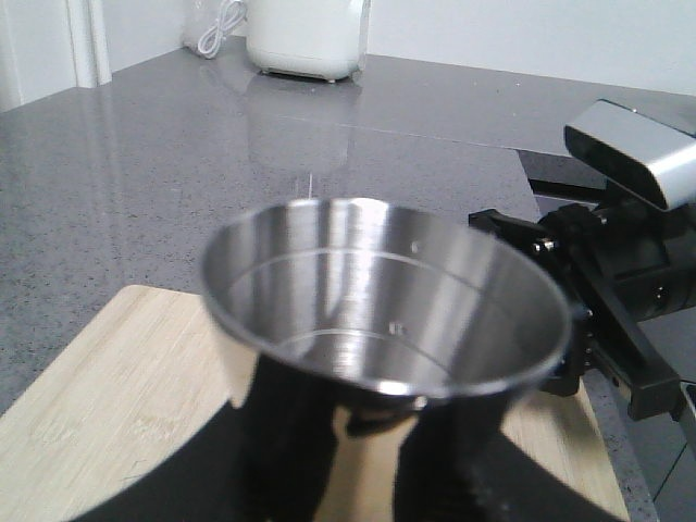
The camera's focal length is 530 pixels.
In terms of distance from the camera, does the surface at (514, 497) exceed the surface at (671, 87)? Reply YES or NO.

NO.

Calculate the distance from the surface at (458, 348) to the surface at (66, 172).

512 millimeters.

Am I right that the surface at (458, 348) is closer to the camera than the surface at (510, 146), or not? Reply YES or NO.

YES.

